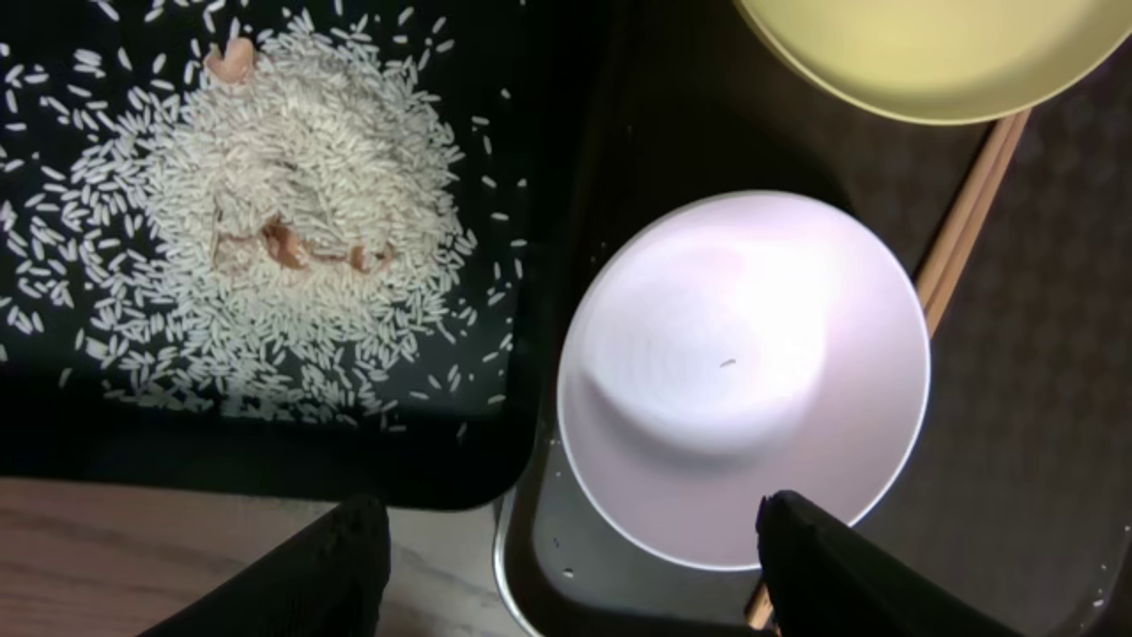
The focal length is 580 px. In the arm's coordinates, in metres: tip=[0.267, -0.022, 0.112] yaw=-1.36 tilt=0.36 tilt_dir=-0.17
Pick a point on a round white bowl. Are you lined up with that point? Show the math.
Round white bowl: pixel (743, 370)
Spot straight below the gripper: (524, 377)
Error right in the picture ≈ 0.085 m
Error up in the picture ≈ -0.001 m
Picture right, in the arm's axes = (cos(yaw), sin(yaw)) = (cos(-1.36), sin(-1.36)) = (0.209, -0.978)
Picture up, in the arm's axes = (-sin(yaw), cos(yaw)) = (0.978, 0.209)
Move = error right * picture right + error up * picture up = 0.085 * (0.209, -0.978) + (-0.001) * (0.978, 0.209) = (0.017, -0.083) m
New position = tip + move = (0.267, -0.022) + (0.017, -0.083) = (0.284, -0.105) m
Length of the move = sqrt(0.017^2 + (-0.083)^2) = 0.085 m
Lined up (within 0.02 m)? 0.085 >= 0.02, so no
